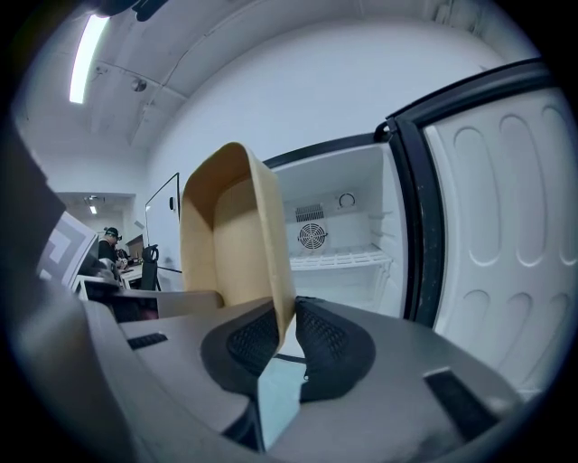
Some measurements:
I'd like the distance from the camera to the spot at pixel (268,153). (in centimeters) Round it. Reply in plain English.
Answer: The depth is 76 cm.
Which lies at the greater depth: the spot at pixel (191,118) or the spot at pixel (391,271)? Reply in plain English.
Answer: The spot at pixel (191,118) is further.
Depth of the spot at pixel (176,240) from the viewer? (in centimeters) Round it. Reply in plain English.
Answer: That's 100 cm.
